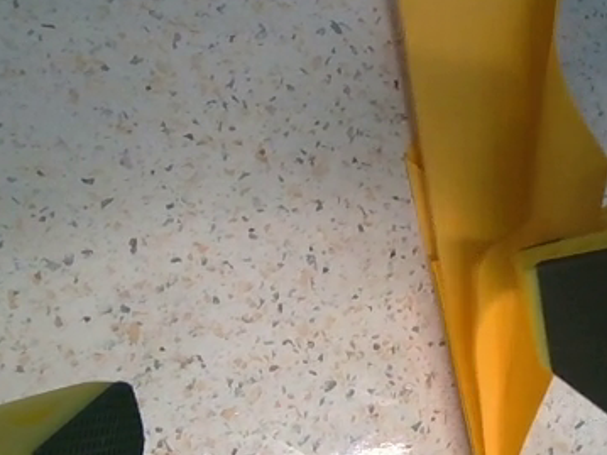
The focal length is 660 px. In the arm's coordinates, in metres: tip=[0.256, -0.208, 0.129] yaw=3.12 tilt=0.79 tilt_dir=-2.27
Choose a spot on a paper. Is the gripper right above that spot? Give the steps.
Paper: pixel (509, 168)
Spot straight below the gripper: (186, 332)
Gap right in the picture ~ 0.120 m
Gap up in the picture ~ 0.057 m
Picture right, in the arm's axes = (cos(yaw), sin(yaw)) = (cos(3.12), sin(3.12)) = (-1.000, 0.022)
Picture up, in the arm's axes = (-sin(yaw), cos(yaw)) = (-0.022, -1.000)
Move = gap right * picture right + gap up * picture up = 0.120 * (-1.000, 0.022) + 0.057 * (-0.022, -1.000) = (-0.121, -0.054) m
New position = tip + move = (0.256, -0.208) + (-0.121, -0.054) = (0.135, -0.262) m
Distance to move = sqrt((-0.121)**2 + (-0.054)**2) = 0.133 m
Lined up (within 0.02 m)? 0.133 >= 0.02, so no
